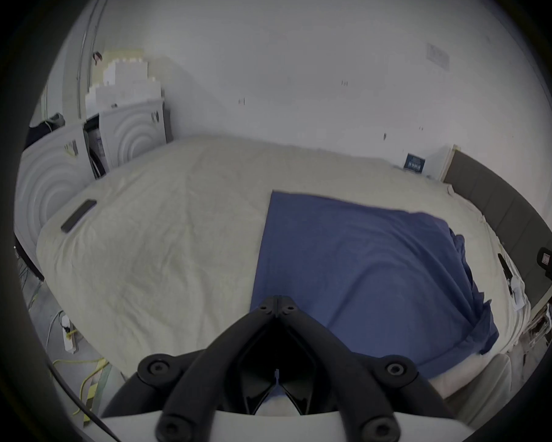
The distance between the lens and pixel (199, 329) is 19.3 cm.
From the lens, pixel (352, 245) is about 34.0 cm away.
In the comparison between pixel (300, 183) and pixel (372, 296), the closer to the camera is pixel (372, 296).
